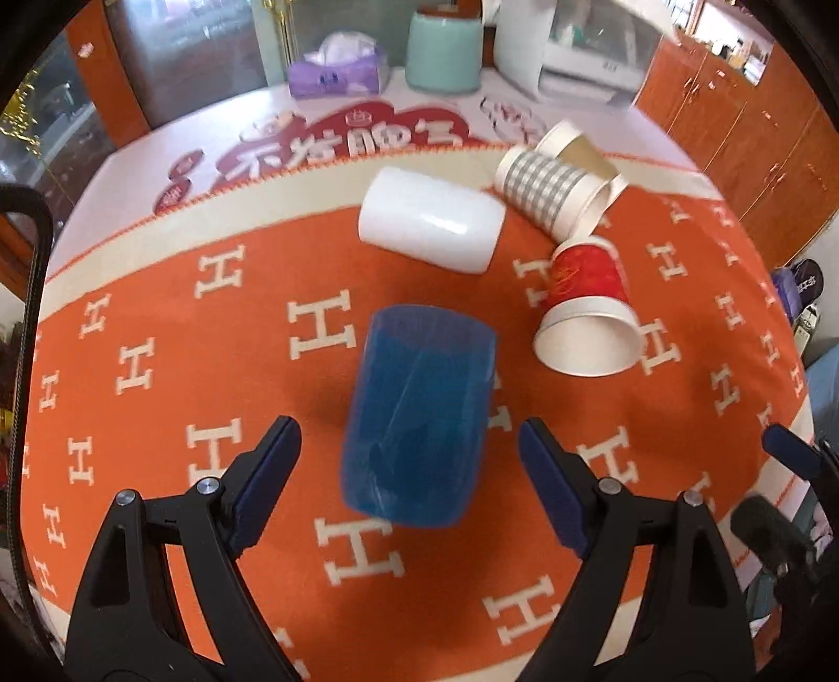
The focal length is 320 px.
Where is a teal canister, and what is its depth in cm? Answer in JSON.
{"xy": [444, 55], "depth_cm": 32.0}
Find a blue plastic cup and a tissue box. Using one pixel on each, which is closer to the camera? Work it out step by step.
Blue plastic cup: at (423, 384), depth ≈ 14.7 cm
Tissue box: at (362, 76), depth ≈ 34.3 cm
Compare the depths: 14.7 < 34.3
Closer: blue plastic cup
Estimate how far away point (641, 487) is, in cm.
17.3
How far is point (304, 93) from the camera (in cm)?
36.2
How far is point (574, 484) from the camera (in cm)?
7.4
